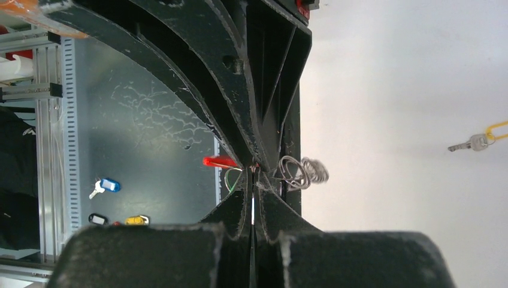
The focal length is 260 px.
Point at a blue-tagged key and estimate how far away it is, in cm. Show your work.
Position in the image: (110, 184)
Endpoints: (100, 181), (120, 189)
Span in the image = √((120 - 100)² + (189 - 181)²) = 22 px
Real span ≈ 4.7 cm
Distance from the camera = focal length × real span / span in the image = 260 × 4.7 / 22 = 55.5 cm
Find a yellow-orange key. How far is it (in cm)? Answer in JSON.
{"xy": [494, 126], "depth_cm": 39.5}
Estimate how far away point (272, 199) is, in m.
0.097
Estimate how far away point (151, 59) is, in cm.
10.0
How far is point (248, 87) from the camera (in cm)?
9.9
